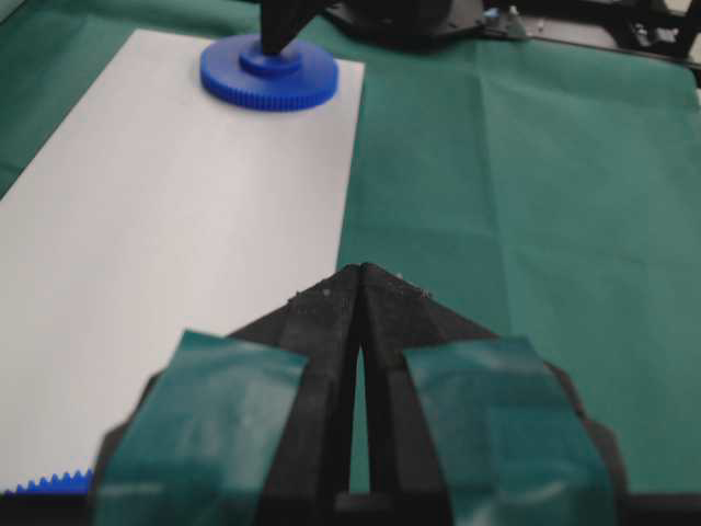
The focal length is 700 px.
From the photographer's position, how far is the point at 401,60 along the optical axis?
2.315ft

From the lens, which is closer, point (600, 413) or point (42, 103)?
point (600, 413)

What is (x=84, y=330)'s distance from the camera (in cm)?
36.9

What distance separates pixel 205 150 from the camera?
1.724 feet

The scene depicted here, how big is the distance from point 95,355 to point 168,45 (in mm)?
399

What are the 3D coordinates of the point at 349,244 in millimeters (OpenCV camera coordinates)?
(7, -9, 459)

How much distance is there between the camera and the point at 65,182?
0.473m

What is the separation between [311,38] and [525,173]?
28.5 cm

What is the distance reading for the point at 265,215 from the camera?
471 mm

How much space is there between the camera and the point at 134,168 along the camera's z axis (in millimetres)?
496

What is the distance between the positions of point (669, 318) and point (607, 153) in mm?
209

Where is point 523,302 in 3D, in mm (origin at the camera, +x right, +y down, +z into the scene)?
(116, 28, 437)

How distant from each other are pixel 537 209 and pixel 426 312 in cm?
43.4

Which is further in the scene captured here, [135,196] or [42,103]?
[42,103]

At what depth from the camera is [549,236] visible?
1.639ft

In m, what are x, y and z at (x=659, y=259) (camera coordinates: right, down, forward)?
(0.229, 0.001, 0.496)

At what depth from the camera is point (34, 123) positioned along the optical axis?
1.747 feet

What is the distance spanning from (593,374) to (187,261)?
24.7cm

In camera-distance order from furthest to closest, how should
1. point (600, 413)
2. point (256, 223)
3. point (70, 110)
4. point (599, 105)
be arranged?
point (599, 105), point (70, 110), point (256, 223), point (600, 413)

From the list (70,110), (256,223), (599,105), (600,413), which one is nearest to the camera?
(600,413)

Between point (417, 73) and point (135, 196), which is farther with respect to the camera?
point (417, 73)

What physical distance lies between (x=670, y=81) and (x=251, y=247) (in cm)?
54.1

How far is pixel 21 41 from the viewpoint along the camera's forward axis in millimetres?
641
